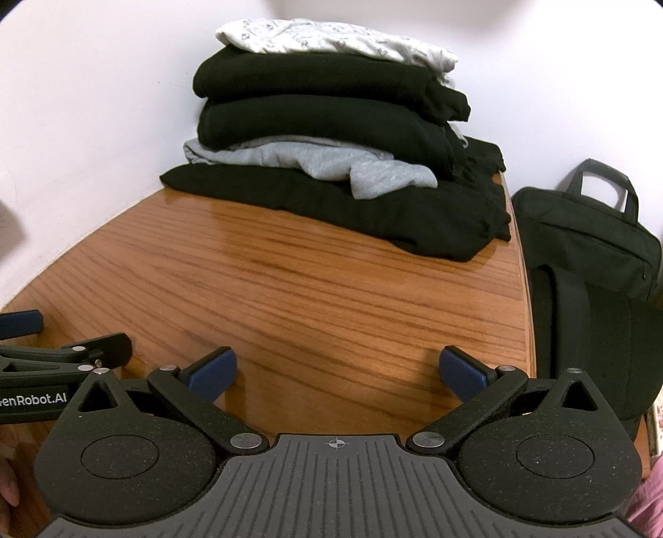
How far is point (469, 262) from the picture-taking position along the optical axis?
8.66 inches

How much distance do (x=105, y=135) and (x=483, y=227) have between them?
1.303 feet

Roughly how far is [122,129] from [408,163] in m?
0.32

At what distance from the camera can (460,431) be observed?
0.06 meters

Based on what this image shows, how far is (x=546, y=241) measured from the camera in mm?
401

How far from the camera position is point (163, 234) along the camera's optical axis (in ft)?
0.85

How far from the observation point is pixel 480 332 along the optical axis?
0.17 meters

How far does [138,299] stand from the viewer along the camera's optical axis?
185 millimetres

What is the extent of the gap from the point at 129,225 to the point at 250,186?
5.50 inches

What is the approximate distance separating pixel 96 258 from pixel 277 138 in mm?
228

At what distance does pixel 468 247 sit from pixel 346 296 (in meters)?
0.10

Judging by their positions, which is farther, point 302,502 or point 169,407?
point 169,407

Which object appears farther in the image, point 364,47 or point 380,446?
point 364,47

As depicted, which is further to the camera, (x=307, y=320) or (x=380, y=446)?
(x=307, y=320)

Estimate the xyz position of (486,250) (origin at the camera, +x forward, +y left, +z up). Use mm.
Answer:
(233, -121, 16)

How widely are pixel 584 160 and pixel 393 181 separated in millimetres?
451

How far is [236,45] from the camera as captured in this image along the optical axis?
29.9 cm

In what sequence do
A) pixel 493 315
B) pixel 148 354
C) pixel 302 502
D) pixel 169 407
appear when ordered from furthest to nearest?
1. pixel 493 315
2. pixel 148 354
3. pixel 169 407
4. pixel 302 502

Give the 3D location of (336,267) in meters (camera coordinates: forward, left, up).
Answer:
(0.216, 0.000, 0.002)

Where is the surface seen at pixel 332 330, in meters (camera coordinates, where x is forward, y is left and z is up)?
(0.169, 0.002, -0.034)

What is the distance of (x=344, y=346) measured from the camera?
0.16m

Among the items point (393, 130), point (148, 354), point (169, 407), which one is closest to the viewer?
point (169, 407)

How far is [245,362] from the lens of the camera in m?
0.15
